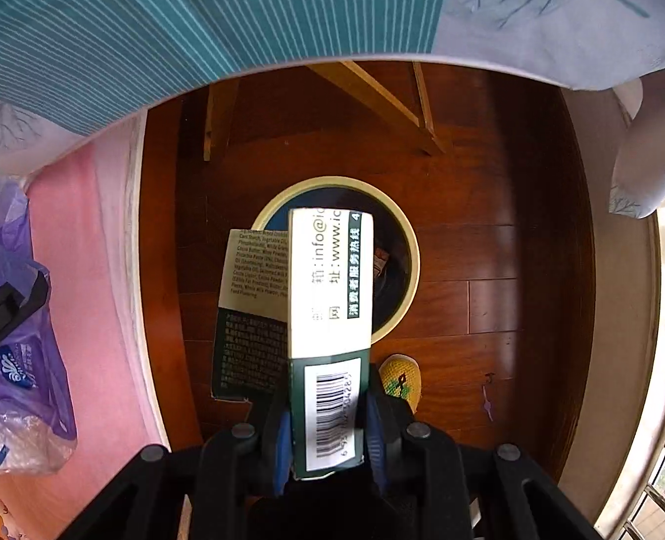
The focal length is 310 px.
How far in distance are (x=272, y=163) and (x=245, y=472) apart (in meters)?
0.678

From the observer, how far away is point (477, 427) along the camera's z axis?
0.617 m

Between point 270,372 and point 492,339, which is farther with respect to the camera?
point 492,339

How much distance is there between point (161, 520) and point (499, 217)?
71.5cm

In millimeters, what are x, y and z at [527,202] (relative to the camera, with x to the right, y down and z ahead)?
(452, -164, 586)

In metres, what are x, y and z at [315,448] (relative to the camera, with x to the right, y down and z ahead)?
(-0.006, 0.064, 0.095)

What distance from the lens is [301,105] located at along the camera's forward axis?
2.124 feet

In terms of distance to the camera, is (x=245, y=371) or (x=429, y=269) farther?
(x=429, y=269)

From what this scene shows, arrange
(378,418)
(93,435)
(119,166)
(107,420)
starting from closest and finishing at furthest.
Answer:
(378,418) < (93,435) < (107,420) < (119,166)

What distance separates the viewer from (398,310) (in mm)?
390

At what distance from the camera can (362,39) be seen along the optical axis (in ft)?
0.372

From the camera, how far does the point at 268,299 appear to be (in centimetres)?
12.8

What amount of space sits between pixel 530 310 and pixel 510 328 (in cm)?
6.7

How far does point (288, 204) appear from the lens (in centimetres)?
43.4

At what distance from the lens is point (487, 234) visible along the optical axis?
0.604 m

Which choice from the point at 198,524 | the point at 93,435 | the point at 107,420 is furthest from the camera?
the point at 107,420

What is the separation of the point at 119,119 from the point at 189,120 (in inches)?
26.18

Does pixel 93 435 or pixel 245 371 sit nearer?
pixel 245 371

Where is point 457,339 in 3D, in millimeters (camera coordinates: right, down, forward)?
(280, 151, 619)

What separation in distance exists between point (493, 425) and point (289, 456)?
2.467ft

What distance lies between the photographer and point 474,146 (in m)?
0.599

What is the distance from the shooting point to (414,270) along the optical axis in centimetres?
38.5

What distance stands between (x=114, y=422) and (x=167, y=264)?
1.235 feet
